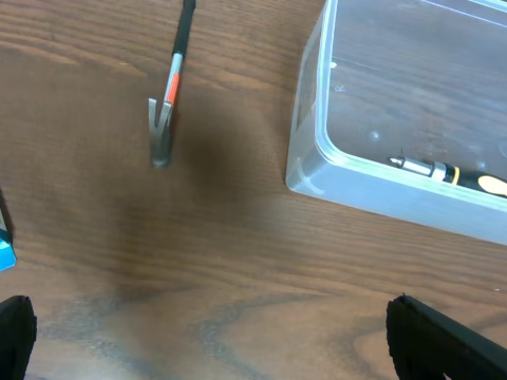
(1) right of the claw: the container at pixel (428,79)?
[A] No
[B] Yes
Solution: B
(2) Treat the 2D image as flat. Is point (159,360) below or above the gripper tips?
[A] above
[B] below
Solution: B
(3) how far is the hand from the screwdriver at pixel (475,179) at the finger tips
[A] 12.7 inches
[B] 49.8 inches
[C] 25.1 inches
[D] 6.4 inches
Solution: A
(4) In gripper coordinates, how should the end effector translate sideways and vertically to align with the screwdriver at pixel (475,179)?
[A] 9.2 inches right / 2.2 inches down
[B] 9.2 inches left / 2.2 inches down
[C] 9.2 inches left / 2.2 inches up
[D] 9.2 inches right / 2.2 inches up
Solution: A
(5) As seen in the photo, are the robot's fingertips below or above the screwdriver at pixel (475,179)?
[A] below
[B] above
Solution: A
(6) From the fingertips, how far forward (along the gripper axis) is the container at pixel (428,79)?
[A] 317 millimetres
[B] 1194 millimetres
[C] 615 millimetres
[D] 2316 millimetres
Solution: A
